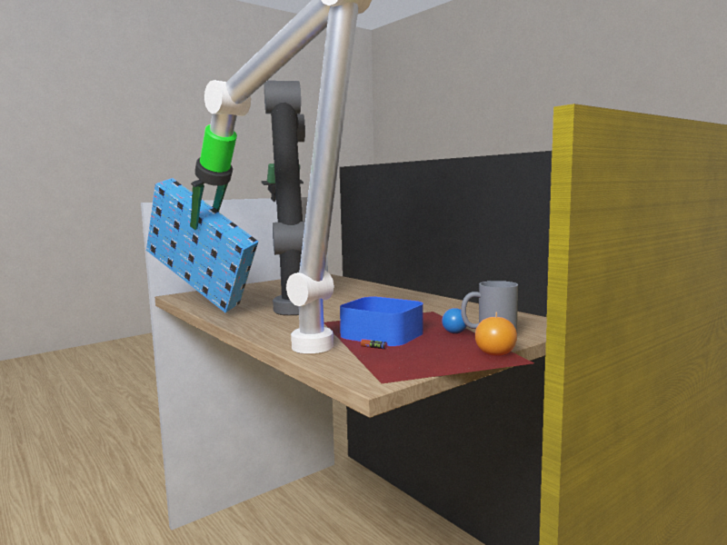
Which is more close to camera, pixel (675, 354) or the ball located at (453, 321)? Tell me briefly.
It's pixel (675, 354).

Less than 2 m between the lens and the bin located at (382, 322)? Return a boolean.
true

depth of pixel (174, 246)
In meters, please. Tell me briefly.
Pixel (174, 246) sits about 1.259 m away.

